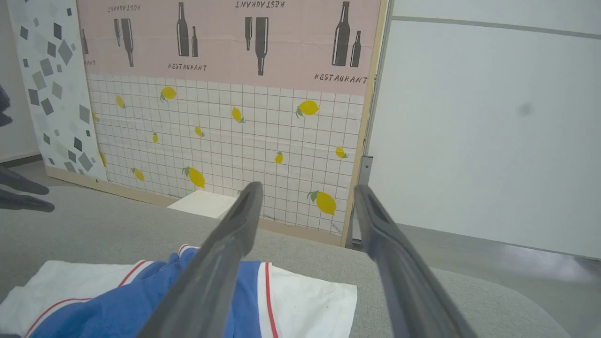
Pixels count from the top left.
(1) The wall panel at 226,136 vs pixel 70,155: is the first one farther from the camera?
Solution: no
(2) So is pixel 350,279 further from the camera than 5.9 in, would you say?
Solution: yes
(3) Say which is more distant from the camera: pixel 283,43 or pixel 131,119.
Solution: I think pixel 131,119.
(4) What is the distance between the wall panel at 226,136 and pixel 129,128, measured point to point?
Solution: The distance is about 20.3 in.
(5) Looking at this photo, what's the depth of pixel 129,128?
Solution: Pixel 129,128 sits about 42.2 in away.
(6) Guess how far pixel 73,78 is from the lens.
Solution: The camera is 42.0 in from pixel 73,78.
